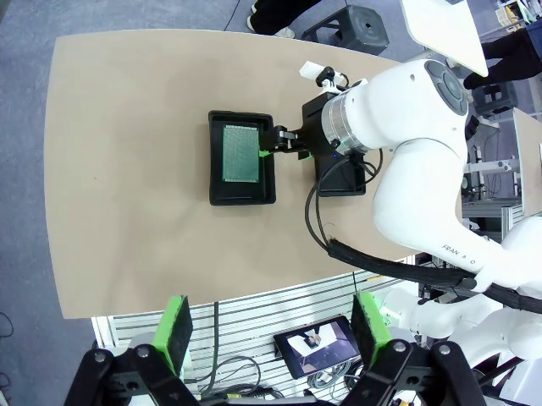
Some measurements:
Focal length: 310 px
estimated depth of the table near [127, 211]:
54.7 centimeters
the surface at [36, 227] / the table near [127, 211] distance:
102.8 centimeters
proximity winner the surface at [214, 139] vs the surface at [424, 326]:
the surface at [214, 139]
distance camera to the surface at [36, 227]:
114.3 centimeters
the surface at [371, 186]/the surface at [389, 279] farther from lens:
the surface at [389, 279]
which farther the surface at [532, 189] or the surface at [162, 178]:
the surface at [532, 189]
